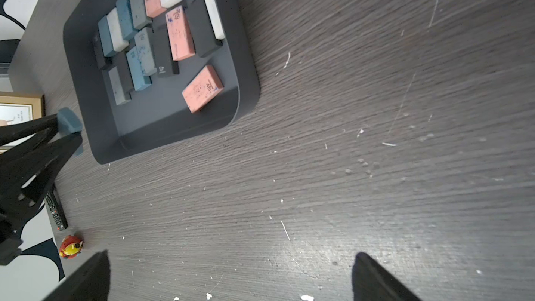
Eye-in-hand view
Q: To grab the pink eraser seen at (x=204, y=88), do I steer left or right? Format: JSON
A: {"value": "left"}
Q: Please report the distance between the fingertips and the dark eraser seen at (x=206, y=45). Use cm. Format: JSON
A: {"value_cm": 18.4}
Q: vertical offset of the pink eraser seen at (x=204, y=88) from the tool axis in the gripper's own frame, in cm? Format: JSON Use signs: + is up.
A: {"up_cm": 0.4}
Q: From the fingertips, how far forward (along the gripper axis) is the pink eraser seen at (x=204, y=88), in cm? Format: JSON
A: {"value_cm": 16.9}
